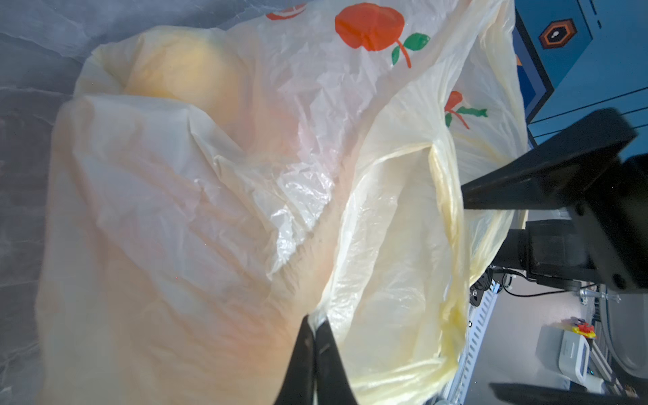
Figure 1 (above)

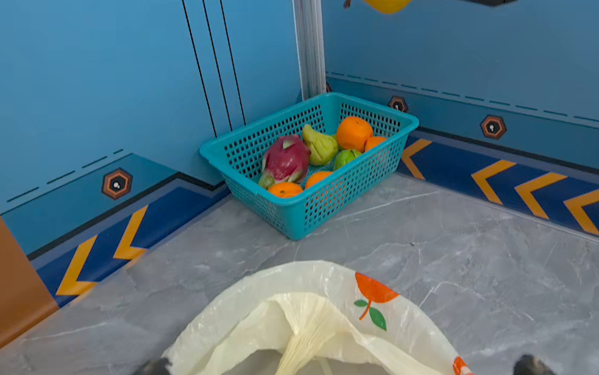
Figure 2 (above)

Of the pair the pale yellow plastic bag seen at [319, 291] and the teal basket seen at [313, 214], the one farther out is the teal basket.
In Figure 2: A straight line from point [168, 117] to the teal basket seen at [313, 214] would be 29 cm long.
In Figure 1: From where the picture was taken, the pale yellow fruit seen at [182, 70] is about 14 cm away.
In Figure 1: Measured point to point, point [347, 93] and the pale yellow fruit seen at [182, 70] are 11 cm apart.
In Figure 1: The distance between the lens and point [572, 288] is 30 cm.
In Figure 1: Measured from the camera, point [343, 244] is 10 cm away.
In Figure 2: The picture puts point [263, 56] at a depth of 74 cm.
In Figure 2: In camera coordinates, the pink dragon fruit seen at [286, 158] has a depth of 68 cm.
